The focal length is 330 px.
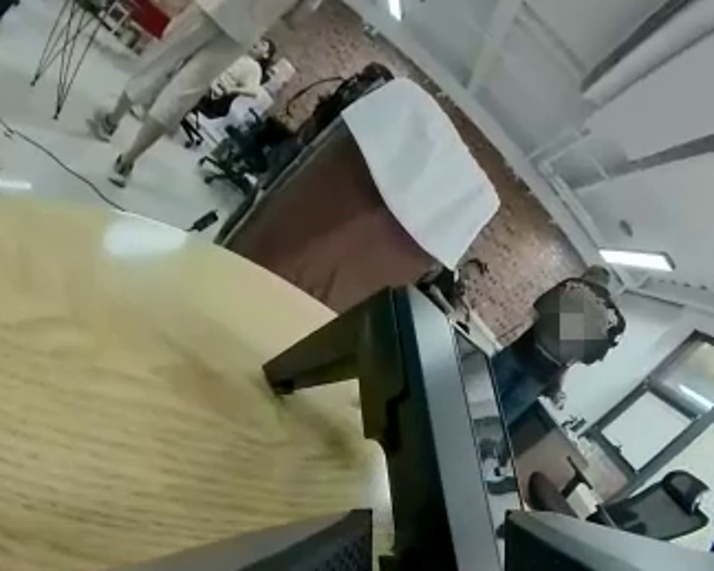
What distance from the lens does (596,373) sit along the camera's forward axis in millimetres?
3080

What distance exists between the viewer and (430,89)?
420.5cm

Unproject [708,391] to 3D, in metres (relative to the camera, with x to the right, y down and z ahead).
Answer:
(3.199, 0.835, 1.884)

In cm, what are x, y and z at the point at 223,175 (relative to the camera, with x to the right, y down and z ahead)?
(-124.7, -103.6, 313.5)

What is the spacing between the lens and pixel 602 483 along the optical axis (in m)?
2.14

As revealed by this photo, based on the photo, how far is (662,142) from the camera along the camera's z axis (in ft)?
5.45

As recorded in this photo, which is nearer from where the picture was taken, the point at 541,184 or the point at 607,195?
the point at 607,195

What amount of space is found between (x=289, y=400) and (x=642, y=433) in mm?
3639

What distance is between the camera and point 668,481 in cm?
101.5

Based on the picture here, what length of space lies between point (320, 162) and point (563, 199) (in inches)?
163.20

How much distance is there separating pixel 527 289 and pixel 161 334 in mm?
4496

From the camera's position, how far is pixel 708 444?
154.1 cm

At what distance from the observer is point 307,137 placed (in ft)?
5.40

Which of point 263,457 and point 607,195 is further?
point 607,195

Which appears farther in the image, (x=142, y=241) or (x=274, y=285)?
(x=274, y=285)

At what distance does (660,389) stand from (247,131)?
4.66 metres

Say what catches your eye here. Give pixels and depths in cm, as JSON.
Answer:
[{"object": "telephone", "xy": [435, 464], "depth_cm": 10.6}]

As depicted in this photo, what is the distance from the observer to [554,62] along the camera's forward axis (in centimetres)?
252.9
